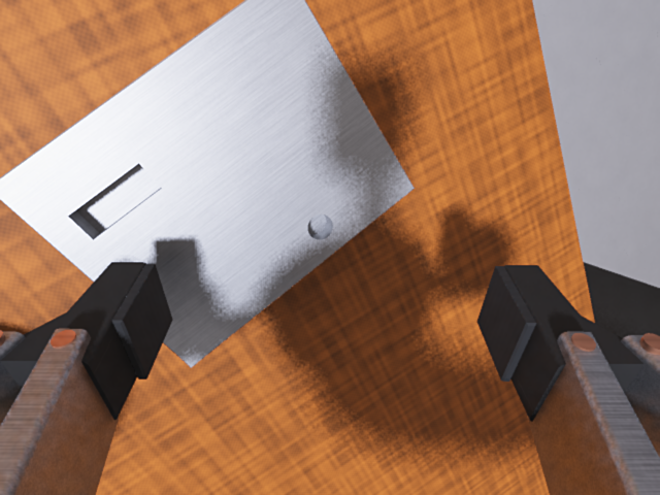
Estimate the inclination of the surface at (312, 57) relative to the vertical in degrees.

90°

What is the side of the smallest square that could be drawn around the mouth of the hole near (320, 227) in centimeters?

1.0cm

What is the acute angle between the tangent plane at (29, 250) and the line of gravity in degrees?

90°

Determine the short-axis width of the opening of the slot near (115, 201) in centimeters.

1.0cm

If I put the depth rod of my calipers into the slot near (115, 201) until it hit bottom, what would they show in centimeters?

0.9cm

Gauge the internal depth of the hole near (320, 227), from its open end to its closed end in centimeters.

0.8cm

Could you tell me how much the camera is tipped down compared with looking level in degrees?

66°

